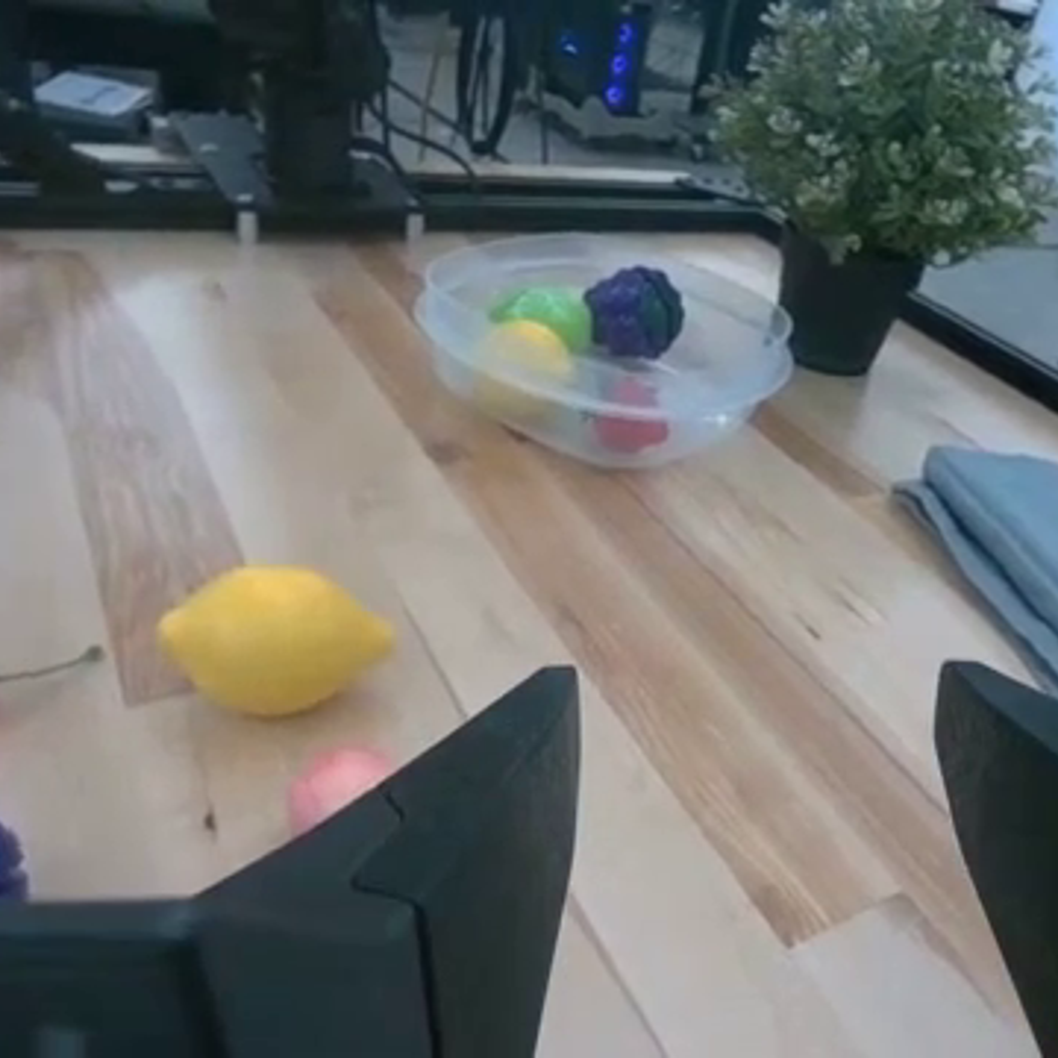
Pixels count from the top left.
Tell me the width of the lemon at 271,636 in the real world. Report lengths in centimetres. 4.5
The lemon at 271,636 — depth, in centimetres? 26.0
